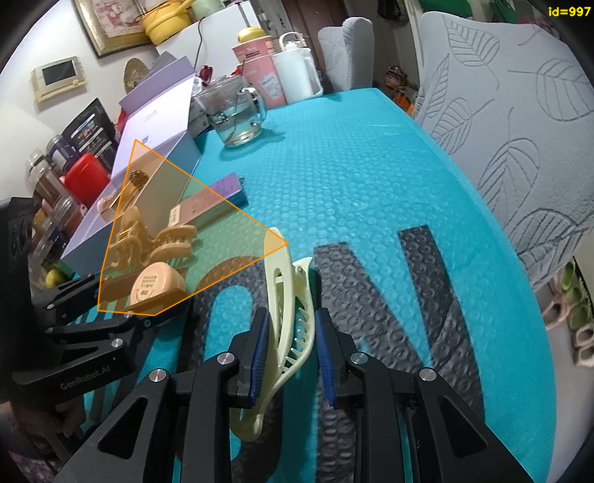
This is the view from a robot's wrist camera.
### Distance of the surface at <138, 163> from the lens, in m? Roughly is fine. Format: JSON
{"value_m": 0.35}

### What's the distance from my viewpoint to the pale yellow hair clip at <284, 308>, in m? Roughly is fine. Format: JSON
{"value_m": 0.11}

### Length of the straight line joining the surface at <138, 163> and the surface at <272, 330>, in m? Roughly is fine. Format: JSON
{"value_m": 0.44}

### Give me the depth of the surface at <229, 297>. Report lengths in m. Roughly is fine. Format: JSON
{"value_m": 0.16}

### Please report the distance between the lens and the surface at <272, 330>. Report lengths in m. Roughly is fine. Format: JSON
{"value_m": 0.11}

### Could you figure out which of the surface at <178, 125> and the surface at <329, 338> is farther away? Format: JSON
{"value": "surface at <178, 125>"}

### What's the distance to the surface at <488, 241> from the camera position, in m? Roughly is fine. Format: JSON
{"value_m": 0.12}

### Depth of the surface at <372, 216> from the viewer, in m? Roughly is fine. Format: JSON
{"value_m": 0.16}

